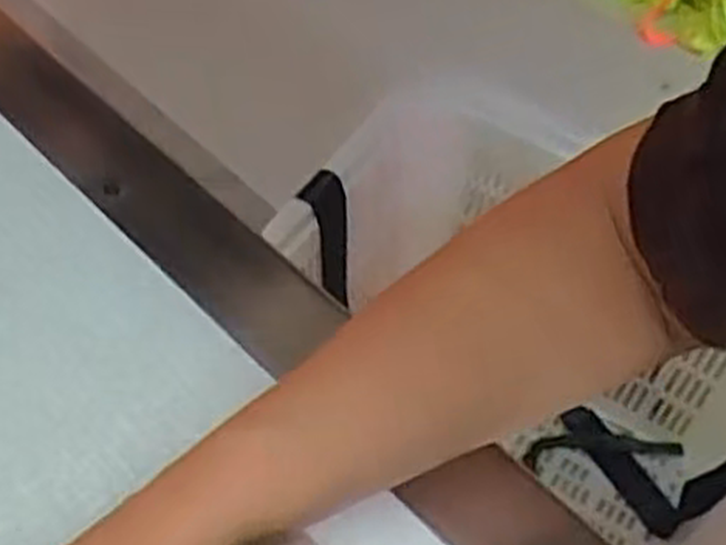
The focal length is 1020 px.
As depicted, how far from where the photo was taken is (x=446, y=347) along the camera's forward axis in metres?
0.343

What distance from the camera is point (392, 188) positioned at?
1244mm

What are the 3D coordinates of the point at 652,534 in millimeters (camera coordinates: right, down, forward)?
(365, 332, 1305)

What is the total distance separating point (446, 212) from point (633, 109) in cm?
74.7

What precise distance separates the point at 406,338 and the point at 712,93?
0.121 m

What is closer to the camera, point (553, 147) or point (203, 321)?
point (203, 321)

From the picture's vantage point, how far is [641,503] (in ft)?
4.301

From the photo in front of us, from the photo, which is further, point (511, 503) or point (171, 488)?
point (511, 503)

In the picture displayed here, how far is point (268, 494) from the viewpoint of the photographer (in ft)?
1.036

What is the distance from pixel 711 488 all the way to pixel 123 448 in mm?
966

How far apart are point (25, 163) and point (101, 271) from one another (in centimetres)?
8.2

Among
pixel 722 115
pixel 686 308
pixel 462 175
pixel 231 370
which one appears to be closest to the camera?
pixel 722 115

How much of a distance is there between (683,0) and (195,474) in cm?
195.8

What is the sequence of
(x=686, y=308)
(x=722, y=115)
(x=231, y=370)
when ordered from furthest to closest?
(x=231, y=370) → (x=686, y=308) → (x=722, y=115)

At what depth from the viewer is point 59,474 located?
1.296ft

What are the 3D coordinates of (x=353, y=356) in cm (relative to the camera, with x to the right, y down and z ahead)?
(-0.3, 2.9, 34.4)

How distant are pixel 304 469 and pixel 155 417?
0.375ft

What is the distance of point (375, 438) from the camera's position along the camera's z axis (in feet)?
1.092

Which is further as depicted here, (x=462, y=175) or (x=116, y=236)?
(x=462, y=175)

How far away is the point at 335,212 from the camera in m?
1.105

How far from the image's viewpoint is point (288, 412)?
0.327 meters

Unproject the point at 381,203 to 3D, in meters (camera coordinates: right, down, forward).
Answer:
(0.022, -0.082, 1.227)

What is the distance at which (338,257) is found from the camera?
113.4 cm
